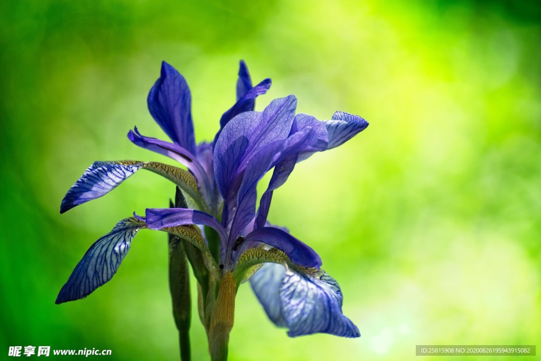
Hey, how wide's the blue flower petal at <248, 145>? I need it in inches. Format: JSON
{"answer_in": 0.6}

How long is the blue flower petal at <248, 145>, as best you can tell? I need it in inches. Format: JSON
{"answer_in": 1.9}

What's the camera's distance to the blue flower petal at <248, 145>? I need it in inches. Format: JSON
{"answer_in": 9.3}

